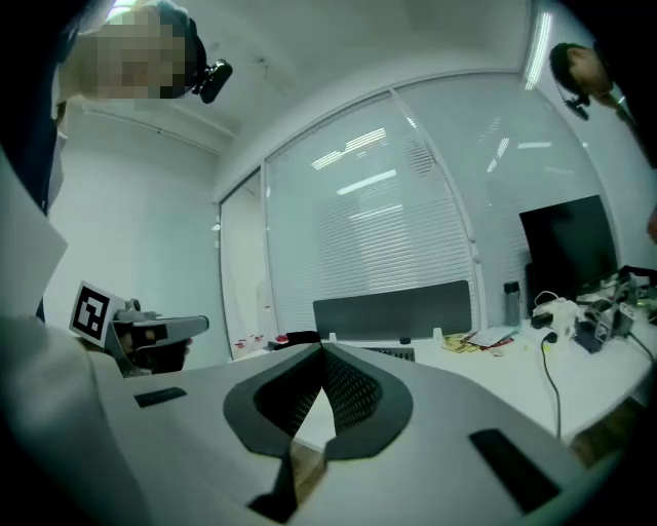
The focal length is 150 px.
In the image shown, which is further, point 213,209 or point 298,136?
point 213,209

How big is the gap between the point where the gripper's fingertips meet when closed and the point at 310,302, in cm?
85.3

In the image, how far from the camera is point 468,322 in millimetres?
482

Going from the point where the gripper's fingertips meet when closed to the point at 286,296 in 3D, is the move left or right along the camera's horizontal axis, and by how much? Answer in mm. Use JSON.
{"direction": "left", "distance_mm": 272}

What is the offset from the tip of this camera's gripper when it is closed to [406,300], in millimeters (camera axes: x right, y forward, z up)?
(344, 515, -112)

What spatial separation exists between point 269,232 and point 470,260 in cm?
124.9

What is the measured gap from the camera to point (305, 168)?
101.7 centimetres

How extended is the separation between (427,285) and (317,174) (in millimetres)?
925

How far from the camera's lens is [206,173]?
60.43 inches

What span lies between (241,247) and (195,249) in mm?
581

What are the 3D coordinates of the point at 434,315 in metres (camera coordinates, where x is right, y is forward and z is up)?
(0.446, 0.558, -0.224)

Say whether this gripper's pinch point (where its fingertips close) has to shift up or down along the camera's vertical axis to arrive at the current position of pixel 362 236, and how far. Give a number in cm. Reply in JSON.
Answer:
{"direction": "up", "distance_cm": 18.6}

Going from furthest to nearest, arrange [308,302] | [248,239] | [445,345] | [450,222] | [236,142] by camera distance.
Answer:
1. [236,142]
2. [248,239]
3. [308,302]
4. [450,222]
5. [445,345]

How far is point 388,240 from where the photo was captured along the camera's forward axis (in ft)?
2.384

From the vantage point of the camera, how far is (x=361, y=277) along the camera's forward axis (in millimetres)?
788

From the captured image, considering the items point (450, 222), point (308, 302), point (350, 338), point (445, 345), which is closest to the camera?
point (445, 345)

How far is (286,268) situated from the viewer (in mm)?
1038

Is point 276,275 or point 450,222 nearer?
point 450,222

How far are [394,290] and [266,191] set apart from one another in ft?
3.936

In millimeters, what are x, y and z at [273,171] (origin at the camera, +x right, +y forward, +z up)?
(-469, 1190, 786)

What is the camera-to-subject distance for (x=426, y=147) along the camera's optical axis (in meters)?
0.622

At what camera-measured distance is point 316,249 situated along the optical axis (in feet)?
3.048

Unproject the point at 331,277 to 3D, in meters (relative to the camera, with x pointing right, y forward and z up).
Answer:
(0.017, 0.872, -0.088)

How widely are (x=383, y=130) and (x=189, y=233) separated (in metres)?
1.983

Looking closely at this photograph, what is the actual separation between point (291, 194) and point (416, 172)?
2.696 ft

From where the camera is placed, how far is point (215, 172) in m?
1.625

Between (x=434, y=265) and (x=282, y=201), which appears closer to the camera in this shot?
(x=434, y=265)
